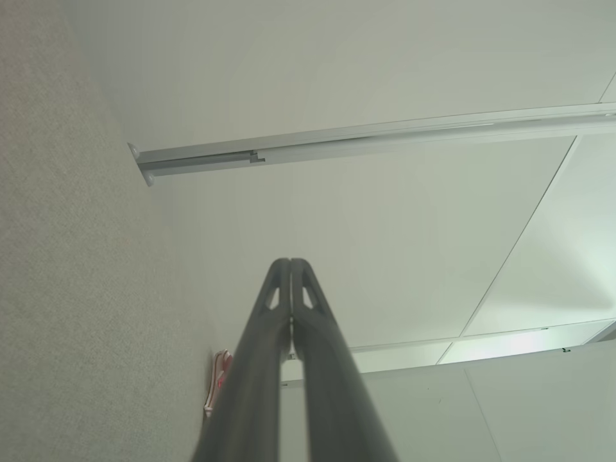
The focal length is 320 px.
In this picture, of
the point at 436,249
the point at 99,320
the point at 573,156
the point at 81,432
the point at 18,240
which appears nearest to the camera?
the point at 18,240

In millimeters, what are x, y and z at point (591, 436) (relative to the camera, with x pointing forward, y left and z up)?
(1016, -909, -659)

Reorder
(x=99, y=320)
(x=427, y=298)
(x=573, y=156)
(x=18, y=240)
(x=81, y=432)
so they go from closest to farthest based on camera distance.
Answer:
(x=18, y=240) → (x=81, y=432) → (x=99, y=320) → (x=573, y=156) → (x=427, y=298)

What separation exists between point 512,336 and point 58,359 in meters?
1.506

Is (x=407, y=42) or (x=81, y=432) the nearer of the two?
(x=81, y=432)

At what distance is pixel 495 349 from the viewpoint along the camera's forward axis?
1348mm

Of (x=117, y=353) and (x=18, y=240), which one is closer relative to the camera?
(x=18, y=240)

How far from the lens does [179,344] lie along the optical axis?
0.445 m

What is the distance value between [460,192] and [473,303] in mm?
550

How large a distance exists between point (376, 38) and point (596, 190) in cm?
72.8

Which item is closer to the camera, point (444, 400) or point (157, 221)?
point (157, 221)

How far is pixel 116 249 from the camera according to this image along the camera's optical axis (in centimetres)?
29.1

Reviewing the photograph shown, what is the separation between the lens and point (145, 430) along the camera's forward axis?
317mm

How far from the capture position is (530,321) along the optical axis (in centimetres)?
124.1

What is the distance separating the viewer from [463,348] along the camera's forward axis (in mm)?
1330

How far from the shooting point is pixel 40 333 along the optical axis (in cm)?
19.0

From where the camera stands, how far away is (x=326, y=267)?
3.226ft

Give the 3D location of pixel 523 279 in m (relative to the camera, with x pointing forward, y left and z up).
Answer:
(1.063, -0.701, -0.159)

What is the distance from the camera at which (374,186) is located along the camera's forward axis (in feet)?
2.609

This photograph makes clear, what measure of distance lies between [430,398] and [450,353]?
1.042 ft

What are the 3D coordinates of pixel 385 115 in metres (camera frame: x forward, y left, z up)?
(0.662, -0.160, 0.239)

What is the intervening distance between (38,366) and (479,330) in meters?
1.381

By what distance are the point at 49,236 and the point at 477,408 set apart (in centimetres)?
127.6
